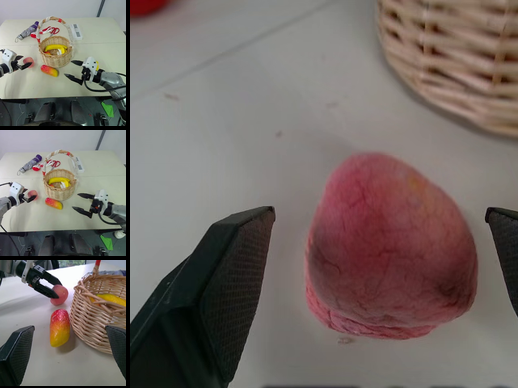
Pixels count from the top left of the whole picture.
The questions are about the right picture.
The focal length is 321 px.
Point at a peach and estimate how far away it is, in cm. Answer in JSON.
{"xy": [391, 246], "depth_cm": 8.9}
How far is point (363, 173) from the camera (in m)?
0.10
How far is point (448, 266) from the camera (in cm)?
9.1
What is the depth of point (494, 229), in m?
0.10
